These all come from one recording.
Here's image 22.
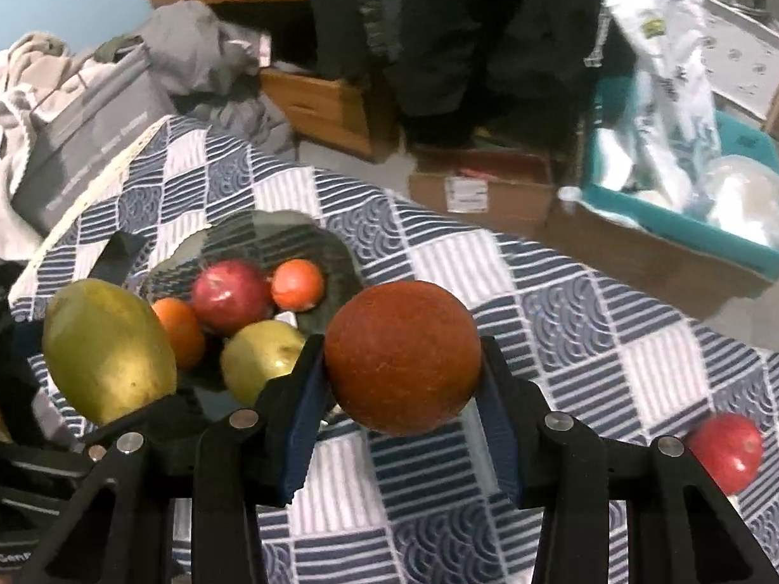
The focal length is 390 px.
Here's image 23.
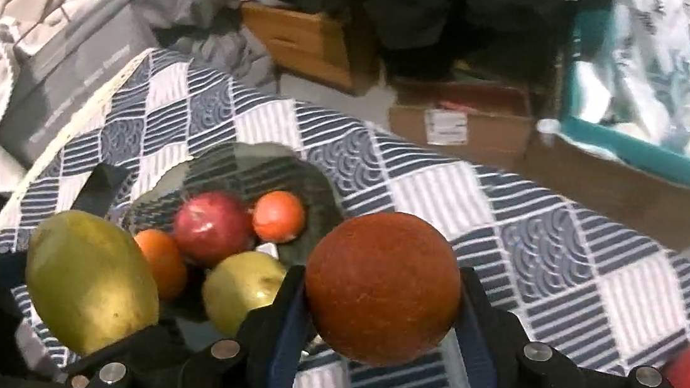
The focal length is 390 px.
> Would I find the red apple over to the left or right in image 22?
left
